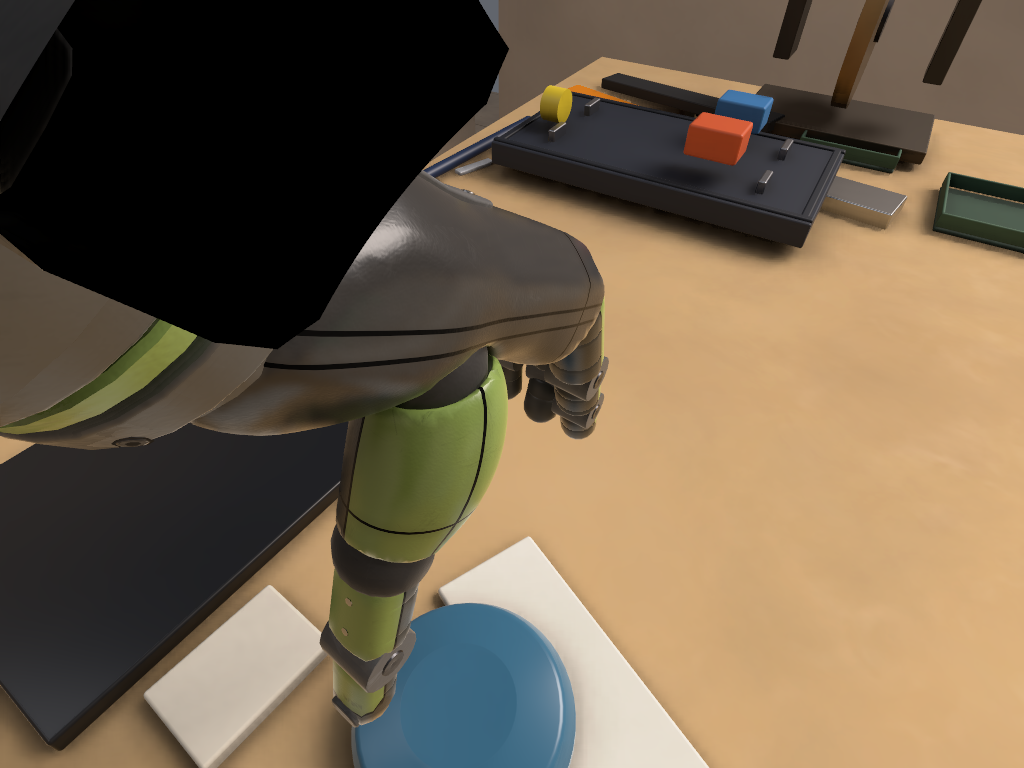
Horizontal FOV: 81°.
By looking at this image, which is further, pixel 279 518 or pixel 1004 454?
pixel 1004 454

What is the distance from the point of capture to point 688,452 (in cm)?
39.5

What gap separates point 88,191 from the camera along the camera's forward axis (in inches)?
1.22

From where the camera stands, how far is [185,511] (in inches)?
13.50

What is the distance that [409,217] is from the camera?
0.082 m

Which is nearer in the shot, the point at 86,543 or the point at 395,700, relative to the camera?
the point at 395,700

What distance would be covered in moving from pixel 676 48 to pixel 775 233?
1.575 m

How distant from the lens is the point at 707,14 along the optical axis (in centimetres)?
173.6

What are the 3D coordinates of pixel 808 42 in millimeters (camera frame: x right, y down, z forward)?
(820, -944, 1652)

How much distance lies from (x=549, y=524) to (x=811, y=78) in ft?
6.050

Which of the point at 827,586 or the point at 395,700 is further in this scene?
the point at 827,586

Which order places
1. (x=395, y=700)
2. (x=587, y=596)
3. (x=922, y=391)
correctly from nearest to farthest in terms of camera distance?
(x=395, y=700), (x=587, y=596), (x=922, y=391)

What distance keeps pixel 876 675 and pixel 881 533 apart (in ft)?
0.291

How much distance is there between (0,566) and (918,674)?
0.475 m

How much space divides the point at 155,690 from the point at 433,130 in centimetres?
33.9

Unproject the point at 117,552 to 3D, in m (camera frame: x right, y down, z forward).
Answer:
(-0.214, 0.091, 0.324)

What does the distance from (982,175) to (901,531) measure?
576 millimetres

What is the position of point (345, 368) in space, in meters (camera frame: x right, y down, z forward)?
(-0.022, -0.002, 0.078)

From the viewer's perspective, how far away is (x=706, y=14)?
5.700 feet

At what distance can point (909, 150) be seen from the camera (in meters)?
0.696

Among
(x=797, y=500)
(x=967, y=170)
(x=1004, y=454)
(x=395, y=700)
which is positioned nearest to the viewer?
(x=395, y=700)

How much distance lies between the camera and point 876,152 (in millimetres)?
693

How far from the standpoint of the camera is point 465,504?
0.115 meters
